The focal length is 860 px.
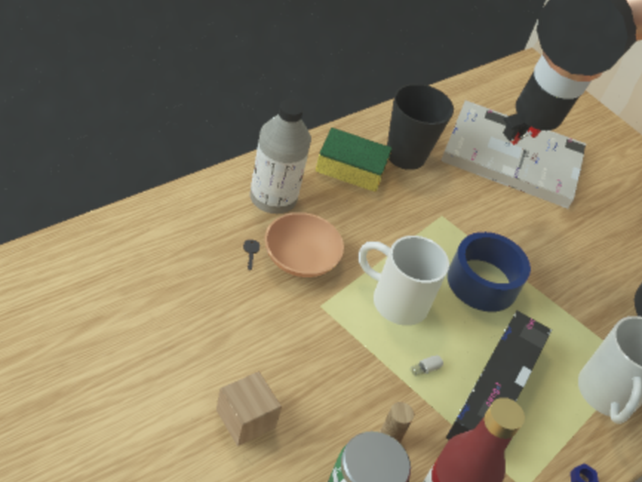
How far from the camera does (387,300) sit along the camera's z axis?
1.07 m

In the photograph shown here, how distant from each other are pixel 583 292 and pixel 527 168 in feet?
0.71

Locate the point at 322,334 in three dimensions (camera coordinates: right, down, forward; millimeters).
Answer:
(1, 114, 1060)

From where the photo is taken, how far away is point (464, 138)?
1.32 metres

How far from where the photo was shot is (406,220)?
1211mm

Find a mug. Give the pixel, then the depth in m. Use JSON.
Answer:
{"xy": [623, 377], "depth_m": 1.006}

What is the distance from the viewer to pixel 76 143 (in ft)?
6.86

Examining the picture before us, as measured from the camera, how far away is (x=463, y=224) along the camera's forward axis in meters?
1.23

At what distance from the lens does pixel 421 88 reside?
125.1cm

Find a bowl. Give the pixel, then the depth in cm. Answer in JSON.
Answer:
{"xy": [303, 243], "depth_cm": 114.3}

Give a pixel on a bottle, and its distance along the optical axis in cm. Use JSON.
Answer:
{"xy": [280, 159], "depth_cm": 109.7}

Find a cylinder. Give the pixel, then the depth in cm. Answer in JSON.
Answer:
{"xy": [398, 420], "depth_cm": 93.5}

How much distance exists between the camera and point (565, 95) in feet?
3.46

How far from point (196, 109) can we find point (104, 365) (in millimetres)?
1368

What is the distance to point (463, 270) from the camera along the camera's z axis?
110.7 cm

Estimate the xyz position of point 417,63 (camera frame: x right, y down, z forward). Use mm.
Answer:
(283, -525, 2549)

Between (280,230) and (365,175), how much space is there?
0.16 m
